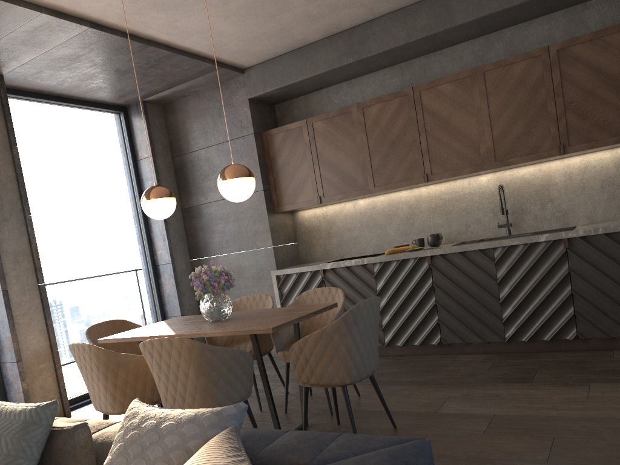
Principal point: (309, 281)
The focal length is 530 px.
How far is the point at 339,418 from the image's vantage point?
3.58 meters

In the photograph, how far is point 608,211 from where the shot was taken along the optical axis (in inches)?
176

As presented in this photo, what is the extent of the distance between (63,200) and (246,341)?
246 centimetres

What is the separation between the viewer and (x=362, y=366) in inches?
116

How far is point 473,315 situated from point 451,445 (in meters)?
1.95

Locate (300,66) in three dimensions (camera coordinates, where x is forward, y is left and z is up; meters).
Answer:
(5.19, 0.09, 2.08)

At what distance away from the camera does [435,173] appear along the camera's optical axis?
4.83 m

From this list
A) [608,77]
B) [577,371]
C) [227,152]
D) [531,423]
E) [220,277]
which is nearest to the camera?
[531,423]

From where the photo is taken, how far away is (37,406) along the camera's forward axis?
6.37 feet

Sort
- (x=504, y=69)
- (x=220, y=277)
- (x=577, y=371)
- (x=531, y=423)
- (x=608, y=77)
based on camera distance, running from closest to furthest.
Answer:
(x=531, y=423) → (x=220, y=277) → (x=577, y=371) → (x=608, y=77) → (x=504, y=69)

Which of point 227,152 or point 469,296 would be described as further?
point 227,152

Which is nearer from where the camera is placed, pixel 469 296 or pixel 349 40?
pixel 469 296

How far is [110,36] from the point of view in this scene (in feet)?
13.6

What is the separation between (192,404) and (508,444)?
165 centimetres

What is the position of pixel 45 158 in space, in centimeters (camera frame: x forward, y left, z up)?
(513, 254, 118)

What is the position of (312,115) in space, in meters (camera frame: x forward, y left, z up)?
(5.74, -0.03, 1.78)

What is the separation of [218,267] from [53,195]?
8.33 feet

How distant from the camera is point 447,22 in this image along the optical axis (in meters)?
4.45

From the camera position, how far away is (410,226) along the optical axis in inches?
212

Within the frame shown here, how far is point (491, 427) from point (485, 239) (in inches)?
90.9

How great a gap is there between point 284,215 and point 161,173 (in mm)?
1479

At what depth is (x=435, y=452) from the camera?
9.21ft

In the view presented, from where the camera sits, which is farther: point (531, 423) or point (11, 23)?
point (11, 23)
